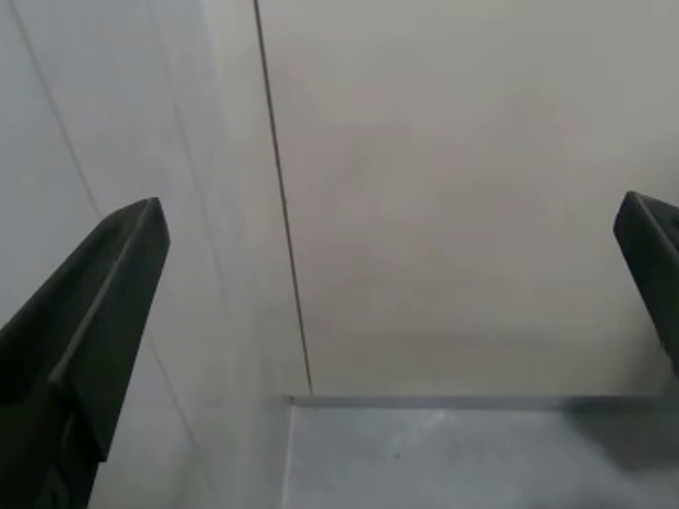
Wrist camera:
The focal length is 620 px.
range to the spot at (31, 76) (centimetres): 19.6
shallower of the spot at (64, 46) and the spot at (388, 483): spot at (64, 46)
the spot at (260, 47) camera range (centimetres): 43.6
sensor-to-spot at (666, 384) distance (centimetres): 72.0
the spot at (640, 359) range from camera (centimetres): 67.9
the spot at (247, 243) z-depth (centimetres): 55.4
